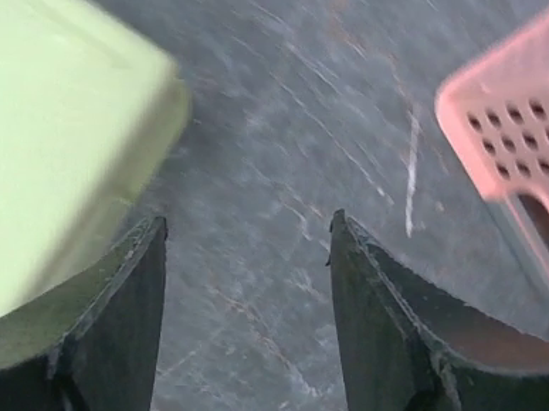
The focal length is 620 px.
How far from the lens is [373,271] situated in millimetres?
107

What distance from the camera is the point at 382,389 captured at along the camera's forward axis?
89mm

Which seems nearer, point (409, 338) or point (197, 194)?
point (409, 338)

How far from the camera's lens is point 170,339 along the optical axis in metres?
0.303

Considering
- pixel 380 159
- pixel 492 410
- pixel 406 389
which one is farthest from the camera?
pixel 380 159

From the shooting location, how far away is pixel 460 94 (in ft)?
1.042

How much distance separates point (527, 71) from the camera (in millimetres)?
276

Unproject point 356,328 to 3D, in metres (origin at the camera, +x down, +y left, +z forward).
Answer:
(0.021, -0.014, 0.110)

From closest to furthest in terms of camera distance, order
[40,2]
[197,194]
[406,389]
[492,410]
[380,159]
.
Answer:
[492,410]
[406,389]
[40,2]
[197,194]
[380,159]

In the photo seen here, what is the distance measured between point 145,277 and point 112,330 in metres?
0.025

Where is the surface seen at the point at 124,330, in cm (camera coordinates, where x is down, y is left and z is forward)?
(1.9, 2.3, 9.6)

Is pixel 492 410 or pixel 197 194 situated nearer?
pixel 492 410

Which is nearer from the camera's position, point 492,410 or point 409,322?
point 492,410

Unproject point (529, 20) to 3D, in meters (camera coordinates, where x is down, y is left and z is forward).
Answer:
(-0.104, -0.143, 0.341)

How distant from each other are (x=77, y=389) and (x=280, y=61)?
10.17 inches

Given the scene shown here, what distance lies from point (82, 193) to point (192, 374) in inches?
5.16

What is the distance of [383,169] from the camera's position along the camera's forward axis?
0.325 metres

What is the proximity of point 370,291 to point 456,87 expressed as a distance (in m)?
0.254

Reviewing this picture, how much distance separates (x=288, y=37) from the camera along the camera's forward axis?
1.019 feet

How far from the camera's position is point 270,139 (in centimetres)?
31.0

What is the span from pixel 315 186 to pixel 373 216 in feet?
0.116

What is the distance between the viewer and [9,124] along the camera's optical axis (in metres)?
0.205

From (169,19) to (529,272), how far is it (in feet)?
0.771
